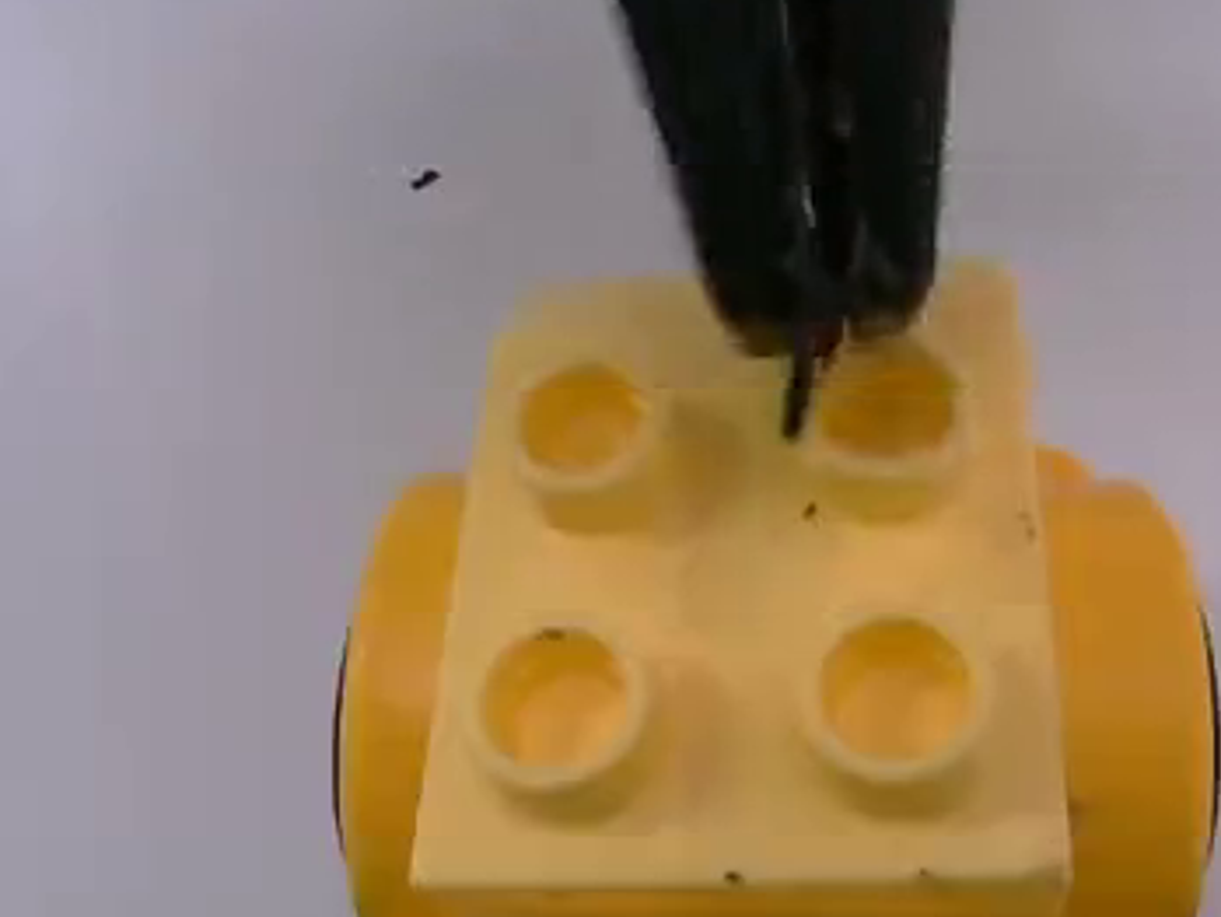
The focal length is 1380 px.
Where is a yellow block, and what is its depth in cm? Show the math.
Pixel: (746, 666)
Edges: (453, 591), (1044, 591)
Apparent size = 1044 - 453 = 591 px
Real size ≈ 3.1 cm
Depth = focal length × real size / apparent size = 1380 × 3.1 / 591 = 7.2 cm
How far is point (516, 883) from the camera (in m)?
0.07
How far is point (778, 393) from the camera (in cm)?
7.6
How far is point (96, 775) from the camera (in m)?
0.12
